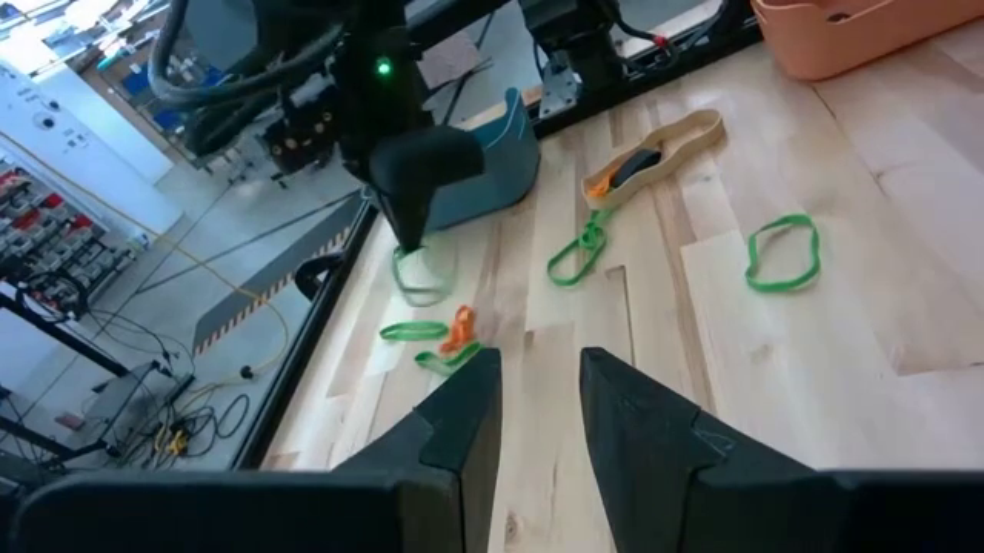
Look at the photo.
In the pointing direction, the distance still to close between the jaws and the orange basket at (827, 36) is 34.6 centimetres.
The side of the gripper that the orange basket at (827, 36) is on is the right.
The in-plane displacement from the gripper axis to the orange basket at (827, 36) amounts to 25.6 centimetres to the right and 10.6 centimetres up.
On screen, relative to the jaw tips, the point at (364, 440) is lower.
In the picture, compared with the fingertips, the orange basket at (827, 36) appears higher.
